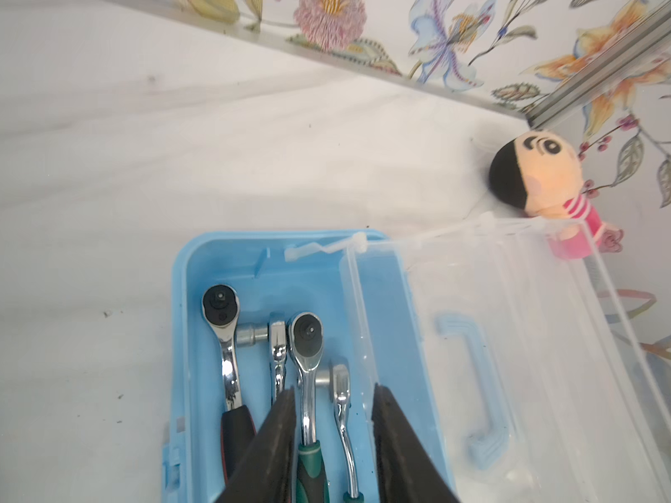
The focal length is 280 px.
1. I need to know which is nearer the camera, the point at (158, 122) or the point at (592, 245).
When the point at (158, 122) and the point at (592, 245) are compared by distance to the camera, the closer is the point at (158, 122).
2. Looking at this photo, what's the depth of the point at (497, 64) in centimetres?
The z-distance from the camera to the point at (497, 64) is 45.2 cm.
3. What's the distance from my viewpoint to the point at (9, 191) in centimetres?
Measured from the camera, the point at (9, 191) is 19.6 cm away.
